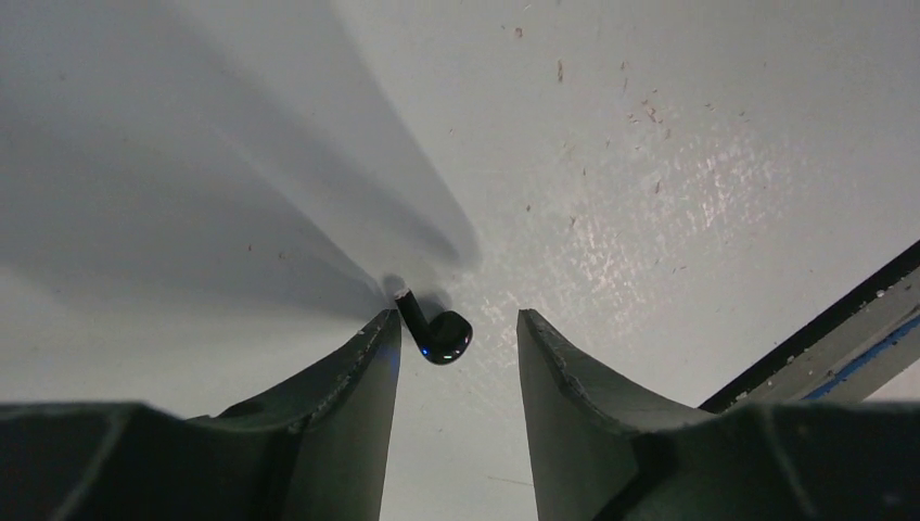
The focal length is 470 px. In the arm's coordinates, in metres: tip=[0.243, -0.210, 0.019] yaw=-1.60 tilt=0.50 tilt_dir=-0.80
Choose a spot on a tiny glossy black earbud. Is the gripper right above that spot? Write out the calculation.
Tiny glossy black earbud: pixel (442, 337)
Spot straight below the gripper: (449, 306)
Gap right in the picture: about -0.005 m
Gap up in the picture: about -0.007 m
Picture right, in the arm's axes = (cos(yaw), sin(yaw)) = (cos(-1.60), sin(-1.60)) = (-0.029, -1.000)
Picture up, in the arm's axes = (-sin(yaw), cos(yaw)) = (1.000, -0.029)
Move = gap right * picture right + gap up * picture up = -0.005 * (-0.029, -1.000) + (-0.007) * (1.000, -0.029) = (-0.007, 0.005) m
Goal = tip + move = (0.243, -0.210) + (-0.007, 0.005) = (0.236, -0.205) m
Distance to move = sqrt((-0.007)^2 + 0.005^2) = 0.009 m
Lined up (within 0.02 m)? 0.009 < 0.02, so yes
